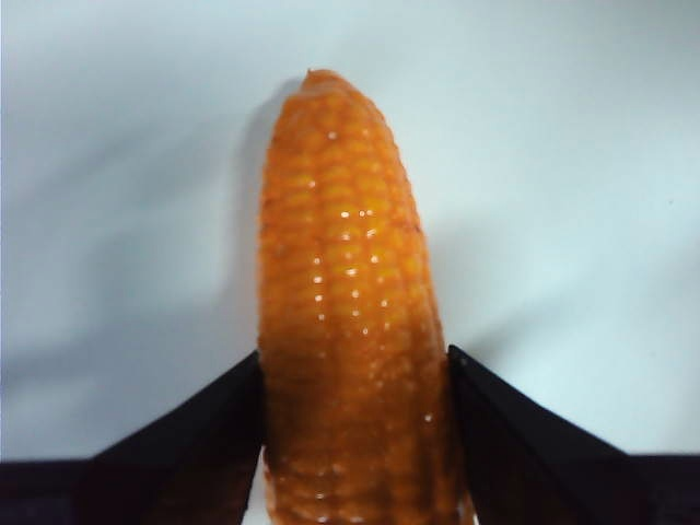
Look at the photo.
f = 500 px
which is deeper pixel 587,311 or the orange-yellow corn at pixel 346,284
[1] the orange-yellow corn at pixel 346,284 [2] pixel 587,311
[2]
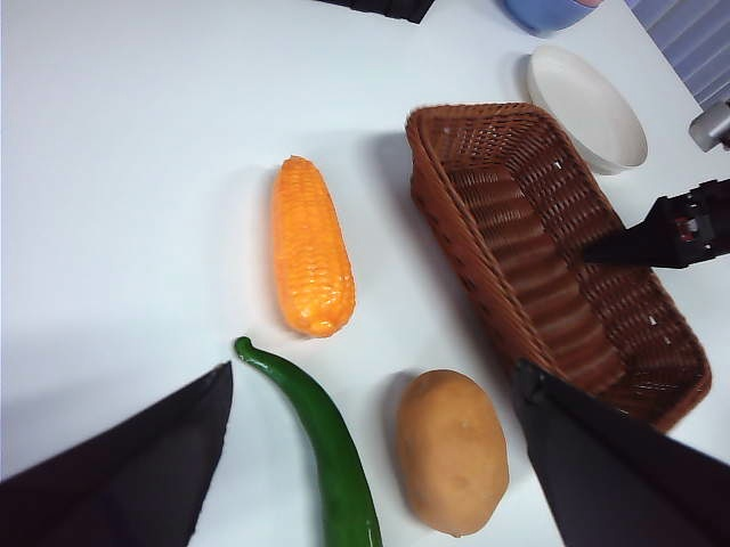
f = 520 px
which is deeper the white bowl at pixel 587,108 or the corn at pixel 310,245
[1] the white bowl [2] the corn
[1]
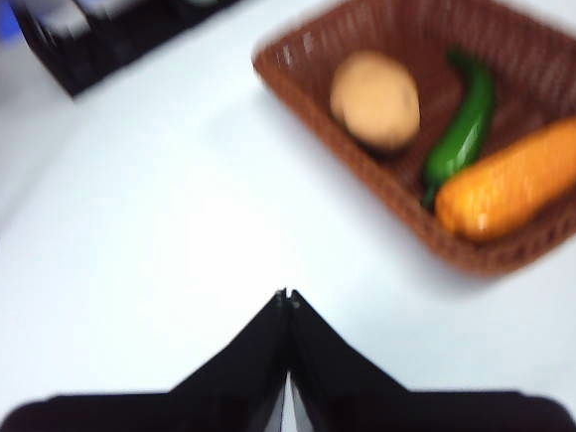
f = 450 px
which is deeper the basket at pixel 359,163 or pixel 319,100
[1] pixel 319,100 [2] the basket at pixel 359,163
[1]
